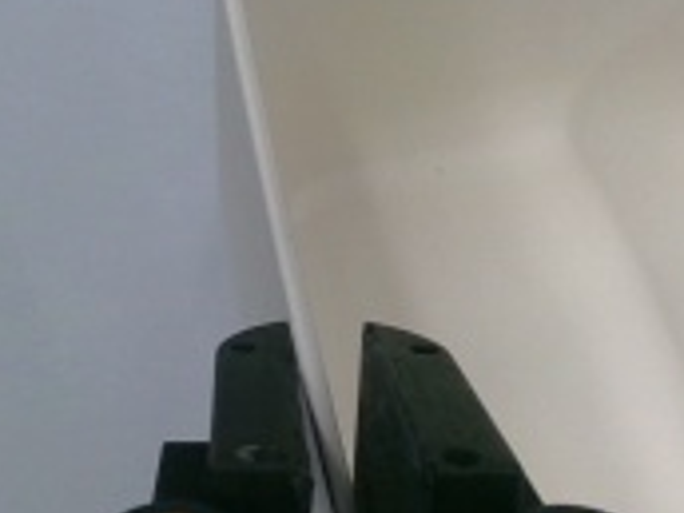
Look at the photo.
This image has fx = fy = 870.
Work out which of the spot at (630, 145) and the spot at (180, 415) is closer to the camera.
The spot at (180, 415)
How far apart, point to point, are the spot at (431, 355) and the spot at (630, 145), in inches?
Approx. 7.6 inches
Judging from the image, how far is the spot at (570, 447) from the spot at (574, 89), in inches?
Approx. 4.0 inches
